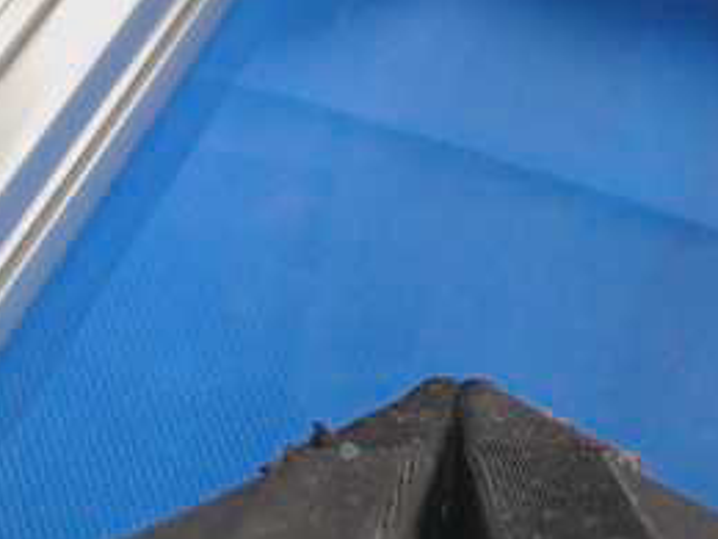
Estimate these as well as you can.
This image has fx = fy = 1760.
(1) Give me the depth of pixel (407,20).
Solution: The depth is 12.1in.
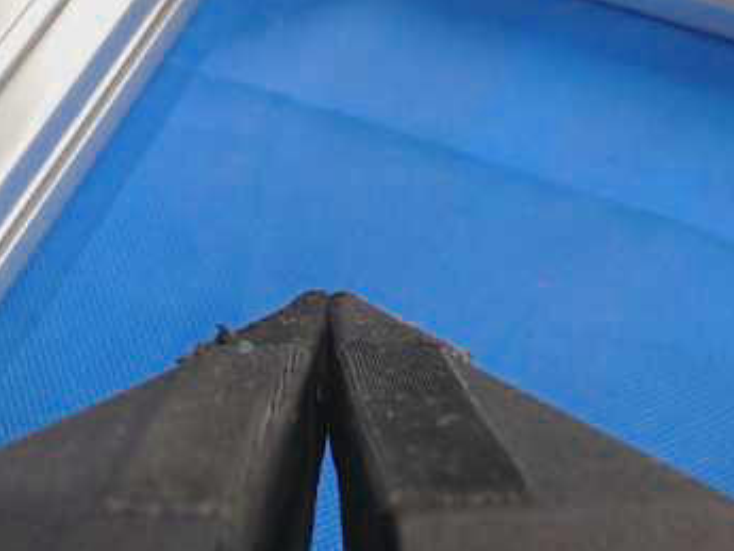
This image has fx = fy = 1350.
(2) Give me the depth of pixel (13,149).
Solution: The depth is 9.8in.
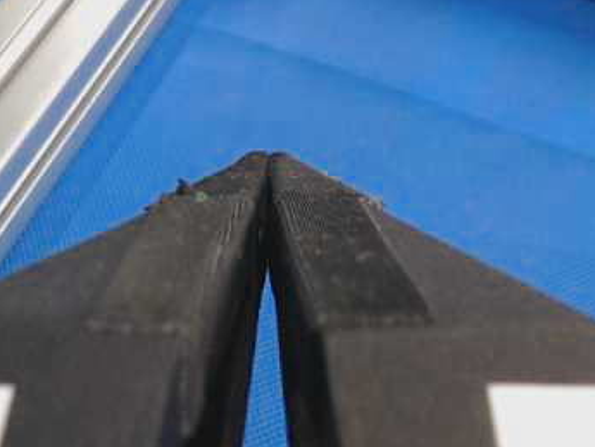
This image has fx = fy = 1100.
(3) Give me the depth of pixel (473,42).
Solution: The depth is 11.8in.
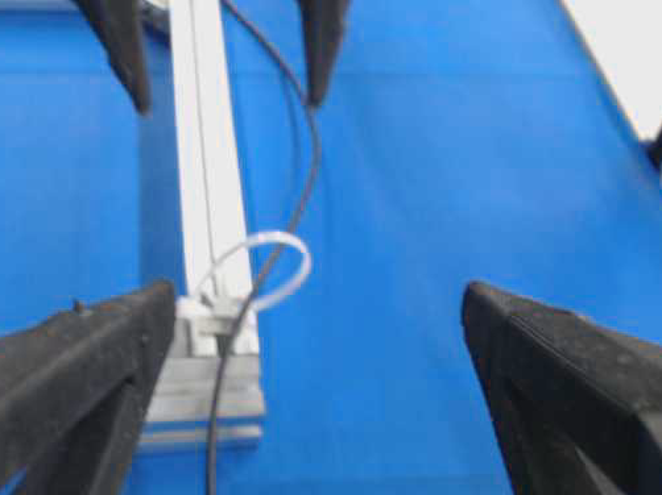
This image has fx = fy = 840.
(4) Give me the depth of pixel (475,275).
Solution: The depth is 17.5in.
